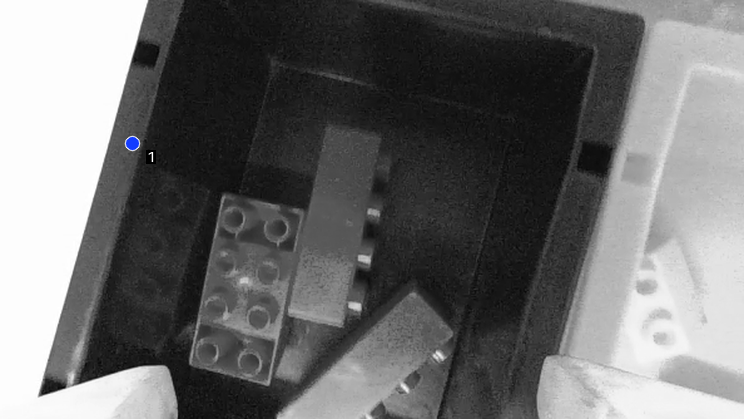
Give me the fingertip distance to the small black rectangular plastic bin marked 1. 3.2 inches
